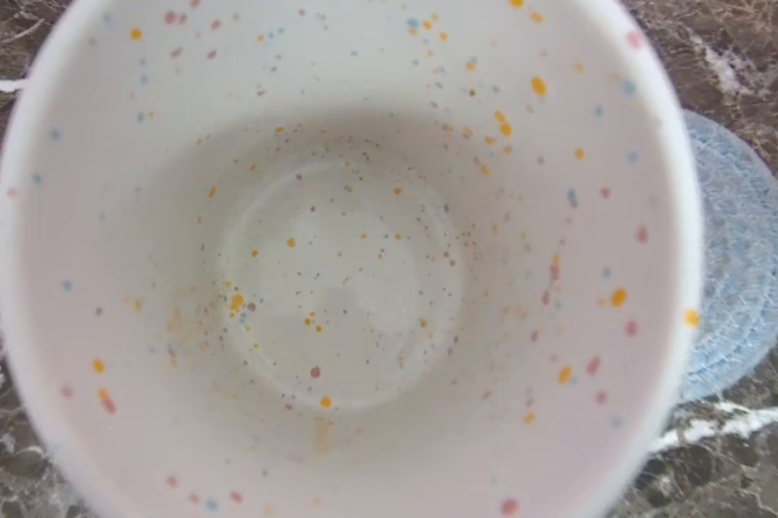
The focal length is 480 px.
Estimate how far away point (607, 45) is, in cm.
6.3
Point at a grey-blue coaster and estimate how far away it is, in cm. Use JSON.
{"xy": [751, 236], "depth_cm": 17.9}
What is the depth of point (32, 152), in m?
0.061
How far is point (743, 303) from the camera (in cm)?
17.6
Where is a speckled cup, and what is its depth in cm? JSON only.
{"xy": [348, 200], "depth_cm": 13.9}
